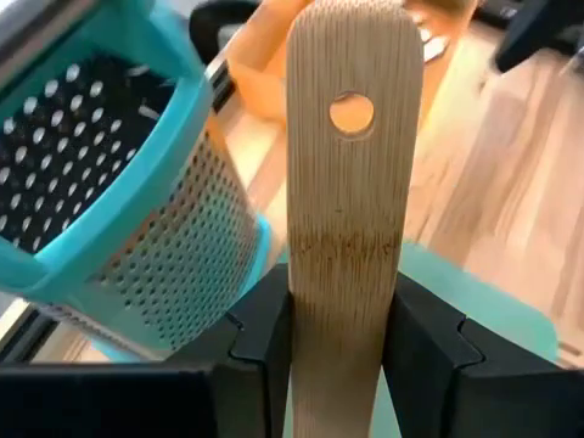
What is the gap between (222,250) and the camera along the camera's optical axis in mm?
247

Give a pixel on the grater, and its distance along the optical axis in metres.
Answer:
[113, 219], 0.138 metres

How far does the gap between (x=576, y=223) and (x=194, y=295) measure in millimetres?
348

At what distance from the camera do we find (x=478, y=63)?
439mm

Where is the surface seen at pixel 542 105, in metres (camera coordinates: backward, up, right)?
(-0.416, 0.122, 0.268)

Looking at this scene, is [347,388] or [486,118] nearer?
[347,388]

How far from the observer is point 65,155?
214 millimetres

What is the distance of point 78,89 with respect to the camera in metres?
0.201

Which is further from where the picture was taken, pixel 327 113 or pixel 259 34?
pixel 259 34

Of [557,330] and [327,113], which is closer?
[327,113]

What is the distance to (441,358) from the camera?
63mm

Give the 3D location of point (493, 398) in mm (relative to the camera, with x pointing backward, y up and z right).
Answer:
(-49, -23, 26)

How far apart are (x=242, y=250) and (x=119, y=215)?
0.147 meters

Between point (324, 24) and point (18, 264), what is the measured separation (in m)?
0.116

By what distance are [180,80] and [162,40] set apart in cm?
1.7

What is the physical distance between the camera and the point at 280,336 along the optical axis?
0.076m

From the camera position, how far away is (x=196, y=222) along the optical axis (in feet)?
0.660

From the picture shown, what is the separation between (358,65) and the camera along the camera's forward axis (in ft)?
0.221
